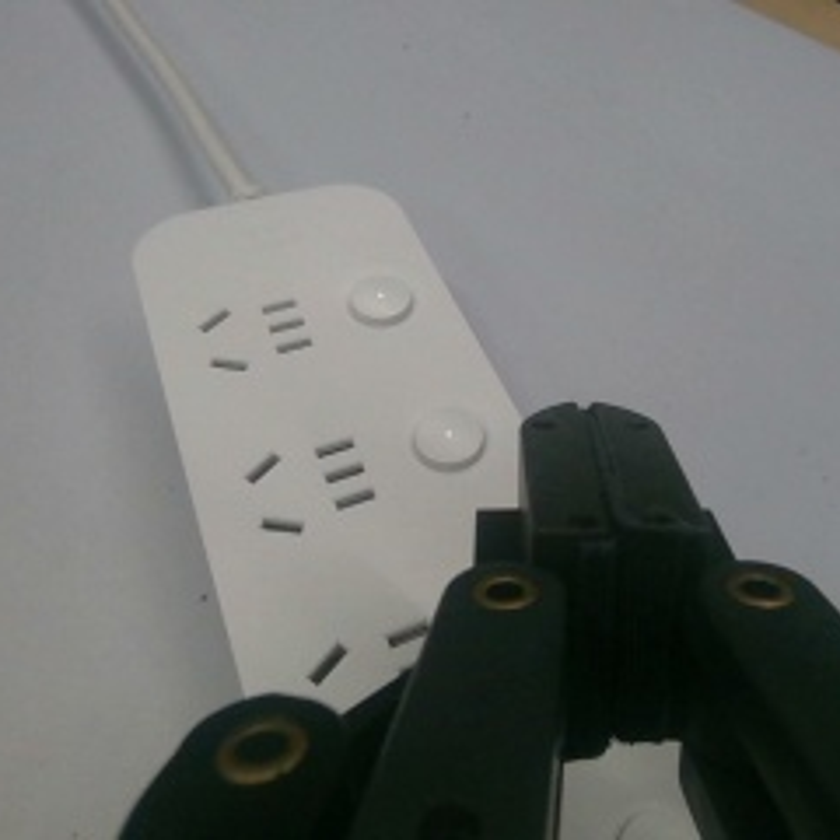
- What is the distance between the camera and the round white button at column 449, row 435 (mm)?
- 154 millimetres
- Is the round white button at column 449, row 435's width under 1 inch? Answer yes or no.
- Yes
